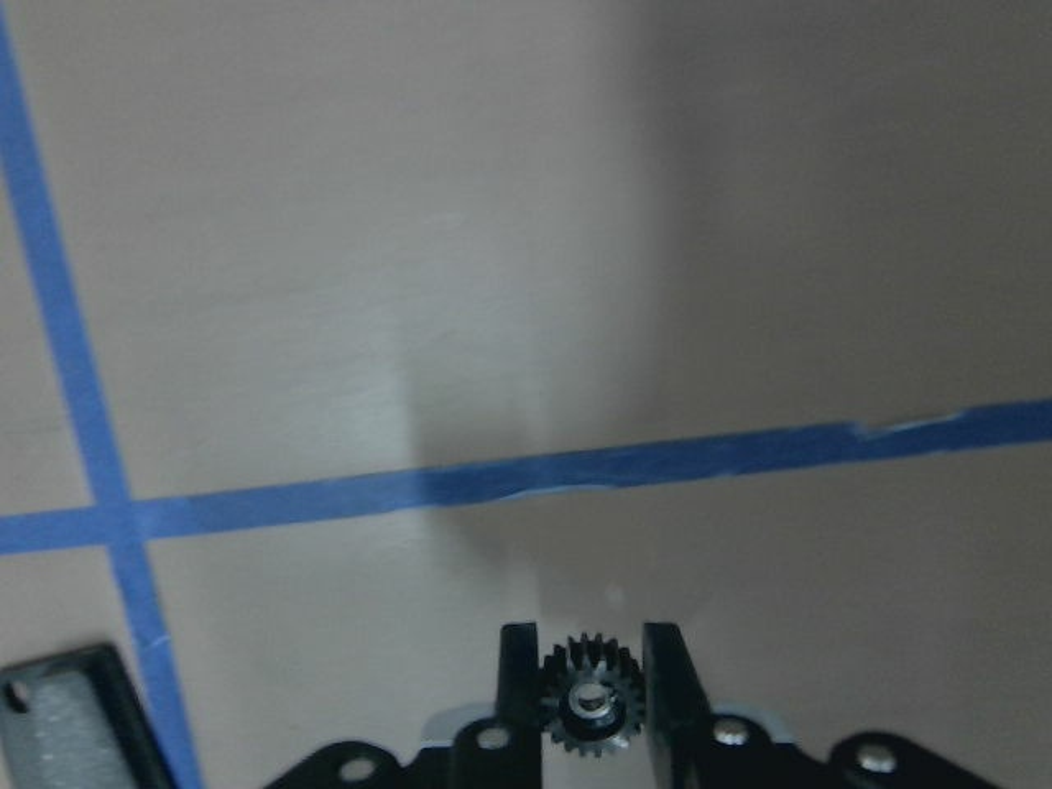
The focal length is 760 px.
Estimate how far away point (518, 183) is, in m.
0.168
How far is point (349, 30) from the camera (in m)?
0.164
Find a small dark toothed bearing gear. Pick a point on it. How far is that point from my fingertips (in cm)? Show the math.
Where the fingertips would meet: pixel (589, 671), depth ≈ 16.0 cm
Small dark toothed bearing gear: pixel (589, 674), depth ≈ 15.1 cm
Ahead = object depth - fingertip depth = 15.1 - 16.0 = -0.9 cm
Right of the fingertips ≈ -0.1 cm
Down from the fingertips ≈ -0.2 cm
Straight-line distance = √(ahead² + right² + down²) = √((-0.9)² + (-0.1)² + (-0.2)²) = 0.9 cm
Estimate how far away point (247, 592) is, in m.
0.189
